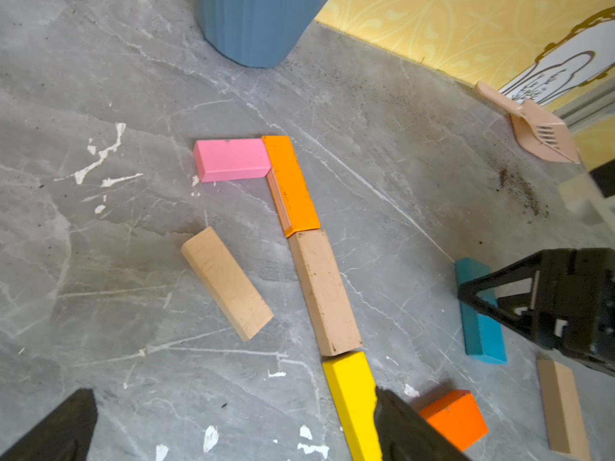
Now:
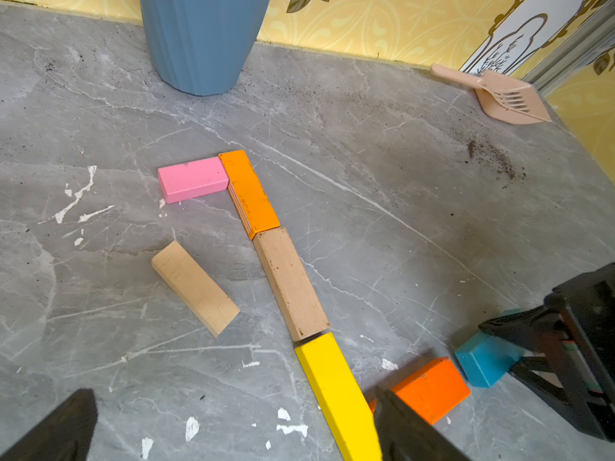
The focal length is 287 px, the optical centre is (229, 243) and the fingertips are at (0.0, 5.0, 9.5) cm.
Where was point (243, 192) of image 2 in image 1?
[284, 183]
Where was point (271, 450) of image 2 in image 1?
out of view
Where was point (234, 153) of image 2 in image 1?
[278, 139]
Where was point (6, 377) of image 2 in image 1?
[5, 358]
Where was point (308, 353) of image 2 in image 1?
[339, 371]
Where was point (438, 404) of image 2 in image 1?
[458, 439]
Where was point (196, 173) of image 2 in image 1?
[238, 153]
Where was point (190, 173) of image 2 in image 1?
[231, 152]
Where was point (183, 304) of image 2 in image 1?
[211, 298]
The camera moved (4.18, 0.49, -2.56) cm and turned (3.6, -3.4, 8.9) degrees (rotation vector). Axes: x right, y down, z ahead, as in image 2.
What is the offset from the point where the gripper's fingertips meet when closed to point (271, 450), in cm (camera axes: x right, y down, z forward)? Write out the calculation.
Same point in image 1: out of view, so can't triangulate
Estimated depth ≈ 19.6 cm
Right of the camera ≈ 2.9 cm
Down from the camera ≈ 13.3 cm
From the fingertips = (right, down, depth) - fingertips = (2.9, 13.3, 19.6) - (0.0, 5.0, 9.5) = (2.9, 8.3, 10.1) cm
Is that point where the fingertips would close? no
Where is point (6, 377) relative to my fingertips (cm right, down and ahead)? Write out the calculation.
Same point in image 1: (5, 358)
Lens distortion: small
With the camera's turn undone = (5, 358) rotated by (-3.6, 3.4, -8.9) degrees = (46, 406)
Parallax in x = 46 - 6 = 40 px
Pixels from centre = 46 - 229 = -183 px
Depth = (focal length * move right - pixels from centre * move ahead) / parallax = (287 * 4.18 - (-183) * (-2.56)) / 40 = (1199.66 - 468.48) / 40 = 731.18 / 40 = 18.3 cm
Right of the camera ≈ -14.3 cm
Down from the camera ≈ 8.1 cm
From the fingertips = (right, down, depth) - fingertips = (-14.3, 8.1, 18.3) - (0.0, 5.0, 9.5) = (-14.3, 3.1, 8.8) cm
Is that point where the fingertips would close? no
